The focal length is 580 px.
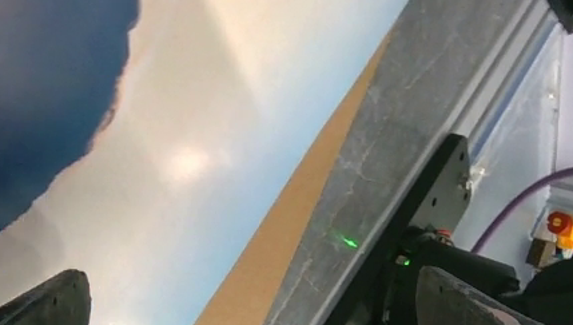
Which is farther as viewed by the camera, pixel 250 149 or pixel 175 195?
pixel 250 149

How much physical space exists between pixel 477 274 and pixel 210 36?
0.208 m

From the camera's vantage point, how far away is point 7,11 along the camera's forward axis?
0.134 meters

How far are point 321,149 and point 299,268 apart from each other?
0.057 meters

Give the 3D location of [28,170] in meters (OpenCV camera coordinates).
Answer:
(-0.067, 0.002, 0.147)

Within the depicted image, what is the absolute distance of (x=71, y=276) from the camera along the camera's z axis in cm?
13.3

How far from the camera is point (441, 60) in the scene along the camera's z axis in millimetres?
341

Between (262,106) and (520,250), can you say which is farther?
(520,250)

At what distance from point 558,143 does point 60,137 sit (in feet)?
1.908

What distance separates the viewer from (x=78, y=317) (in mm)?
134

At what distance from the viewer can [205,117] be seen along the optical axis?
194mm

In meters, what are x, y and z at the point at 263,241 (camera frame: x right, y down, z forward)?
(-0.010, 0.033, 0.240)

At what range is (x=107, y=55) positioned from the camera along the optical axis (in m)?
0.159

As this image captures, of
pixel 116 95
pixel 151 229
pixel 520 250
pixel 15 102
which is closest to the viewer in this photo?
pixel 15 102

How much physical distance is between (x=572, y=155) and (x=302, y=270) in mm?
462

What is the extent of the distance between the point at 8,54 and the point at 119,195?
53 millimetres

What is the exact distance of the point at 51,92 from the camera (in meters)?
0.148

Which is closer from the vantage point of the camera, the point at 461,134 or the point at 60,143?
the point at 60,143

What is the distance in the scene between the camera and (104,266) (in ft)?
0.571

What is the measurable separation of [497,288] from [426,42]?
13.7 cm

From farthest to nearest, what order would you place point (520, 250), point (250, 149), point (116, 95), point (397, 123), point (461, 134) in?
point (520, 250) → point (461, 134) → point (397, 123) → point (250, 149) → point (116, 95)

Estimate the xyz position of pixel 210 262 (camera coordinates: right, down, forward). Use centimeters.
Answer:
(-2.9, 3.8, 21.5)

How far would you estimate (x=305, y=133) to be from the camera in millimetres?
245
